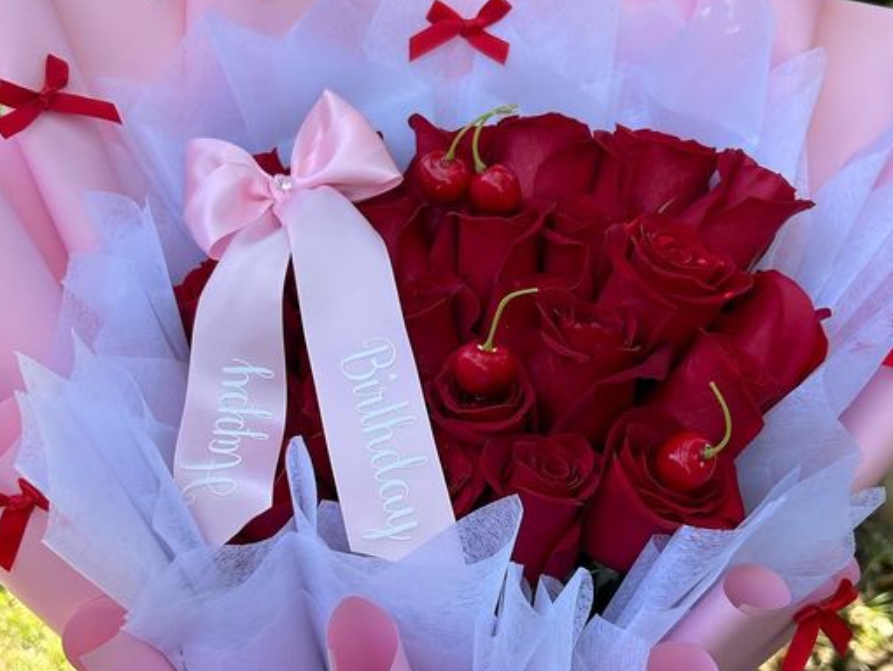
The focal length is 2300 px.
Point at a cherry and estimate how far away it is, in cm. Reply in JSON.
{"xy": [489, 360], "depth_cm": 90.0}
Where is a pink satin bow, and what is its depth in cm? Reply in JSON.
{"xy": [331, 333], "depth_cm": 93.6}
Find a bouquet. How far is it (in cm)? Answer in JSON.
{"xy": [440, 377], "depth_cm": 92.4}
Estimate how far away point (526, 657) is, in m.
0.88
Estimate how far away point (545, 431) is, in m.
0.92
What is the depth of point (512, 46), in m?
1.03
